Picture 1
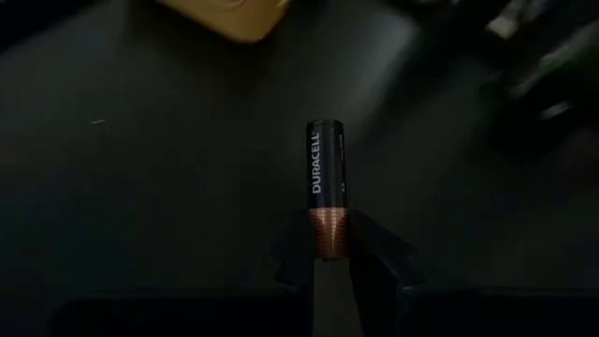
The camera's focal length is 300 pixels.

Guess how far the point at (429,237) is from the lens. Around 23.9 centimeters.
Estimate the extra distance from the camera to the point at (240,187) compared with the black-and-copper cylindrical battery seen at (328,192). by 10.6 centimeters
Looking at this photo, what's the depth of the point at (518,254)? Roughly 26.2 centimeters.
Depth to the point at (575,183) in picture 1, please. I'd say 35.1 centimeters.
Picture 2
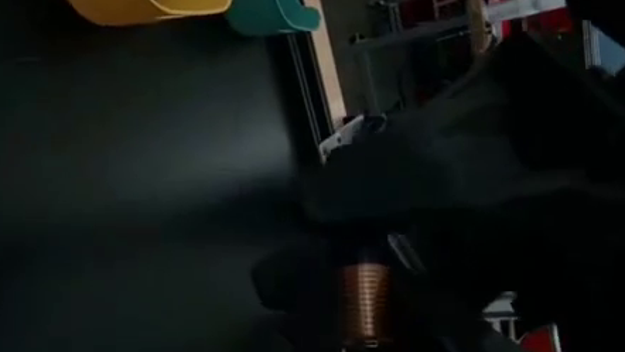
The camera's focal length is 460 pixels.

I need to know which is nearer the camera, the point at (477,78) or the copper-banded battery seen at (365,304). The copper-banded battery seen at (365,304), I think.
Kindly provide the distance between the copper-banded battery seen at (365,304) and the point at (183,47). Somewhere around 32.0 centimeters.
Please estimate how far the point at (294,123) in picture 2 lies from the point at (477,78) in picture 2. It's about 40.1 centimeters.
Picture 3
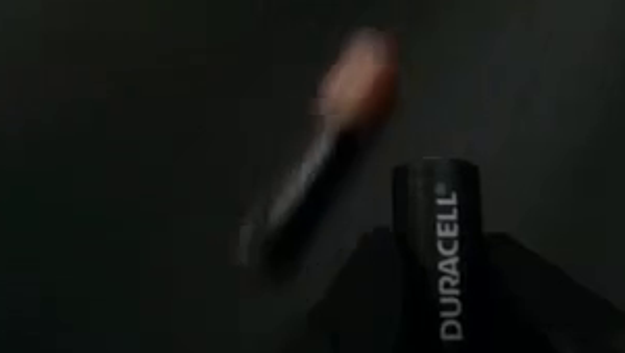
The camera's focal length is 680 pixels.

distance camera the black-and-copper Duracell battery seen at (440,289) Close to 9.3 centimeters.
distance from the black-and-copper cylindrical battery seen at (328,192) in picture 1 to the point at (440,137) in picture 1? Estimated: 25.3 centimeters.
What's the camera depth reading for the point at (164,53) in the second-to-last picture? The camera is 34.5 centimeters from the point at (164,53) in the second-to-last picture.
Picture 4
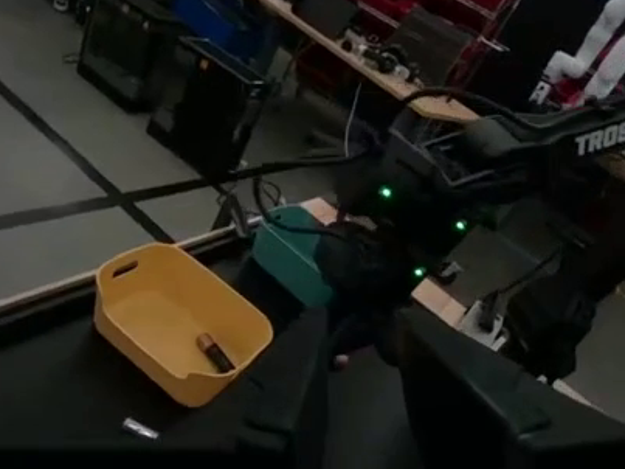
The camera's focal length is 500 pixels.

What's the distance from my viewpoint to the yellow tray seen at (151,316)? Close to 49.4 centimeters.
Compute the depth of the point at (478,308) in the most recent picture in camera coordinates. 75.7 centimeters or so.
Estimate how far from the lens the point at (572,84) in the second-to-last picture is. It's roughly 15.0 centimeters from the lens.
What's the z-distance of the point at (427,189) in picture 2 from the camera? About 10.6 centimeters from the camera.
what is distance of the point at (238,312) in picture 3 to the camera It's 14.0 centimeters away.
